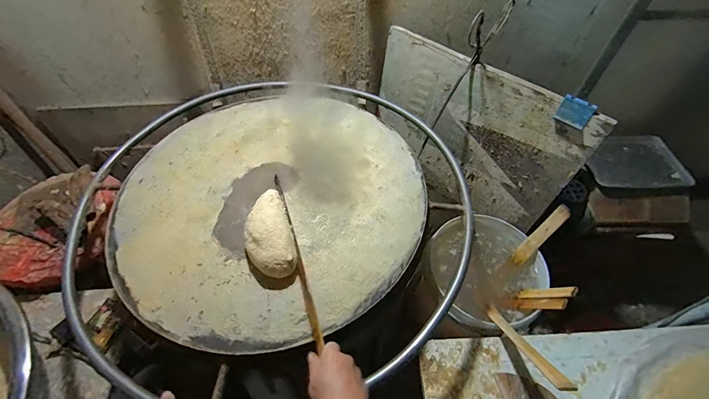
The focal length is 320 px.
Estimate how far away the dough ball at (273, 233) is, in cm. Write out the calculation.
Opposite edges: (262, 193), (286, 277)
Real span: about 15.9 cm
Span in the image = sqrt((286 - 262)^2 + (277 - 193)^2) = 87 px
Depth = focal length * real span / span in the image = 320 * 15.9 / 87 = 58.5 cm
